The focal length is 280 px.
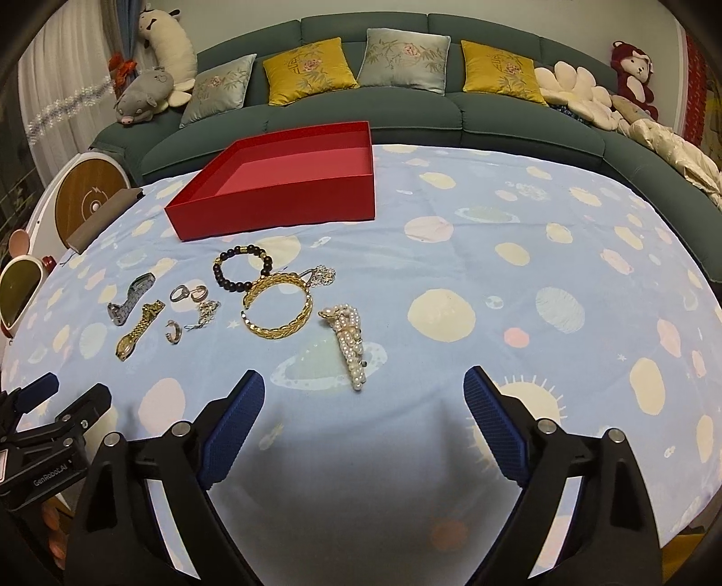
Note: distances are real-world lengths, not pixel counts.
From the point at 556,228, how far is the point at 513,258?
0.098 metres

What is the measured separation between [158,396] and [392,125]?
3.134 ft

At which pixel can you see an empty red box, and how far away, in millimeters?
(289, 189), 245 millimeters

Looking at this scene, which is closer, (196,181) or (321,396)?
(321,396)

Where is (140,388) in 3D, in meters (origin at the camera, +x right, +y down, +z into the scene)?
(-0.174, 0.076, 0.158)

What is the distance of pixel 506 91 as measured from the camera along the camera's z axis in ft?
2.925

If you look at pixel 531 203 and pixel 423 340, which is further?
pixel 531 203

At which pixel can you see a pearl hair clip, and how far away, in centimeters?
(350, 345), 16.4 centimeters

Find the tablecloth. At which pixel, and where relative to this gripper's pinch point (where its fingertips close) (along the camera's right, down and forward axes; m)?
(519, 280), offset (0.131, -0.047, 0.076)

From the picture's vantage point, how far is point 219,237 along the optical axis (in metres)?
0.285

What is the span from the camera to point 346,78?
1008mm

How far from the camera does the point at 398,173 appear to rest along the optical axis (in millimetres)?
350

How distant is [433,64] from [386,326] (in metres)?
1.333

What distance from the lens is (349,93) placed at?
3.038ft

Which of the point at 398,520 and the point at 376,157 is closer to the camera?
the point at 398,520

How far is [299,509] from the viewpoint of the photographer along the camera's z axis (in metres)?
0.109

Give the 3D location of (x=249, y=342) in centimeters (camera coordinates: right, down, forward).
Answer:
(-8.0, 3.6, 18.6)

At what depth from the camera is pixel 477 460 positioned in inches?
4.74

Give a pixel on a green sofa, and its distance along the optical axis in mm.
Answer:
(406,108), 801 mm

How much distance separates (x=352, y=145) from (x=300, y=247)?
273 mm

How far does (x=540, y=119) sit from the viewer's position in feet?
2.453

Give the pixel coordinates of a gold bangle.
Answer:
[280, 311]
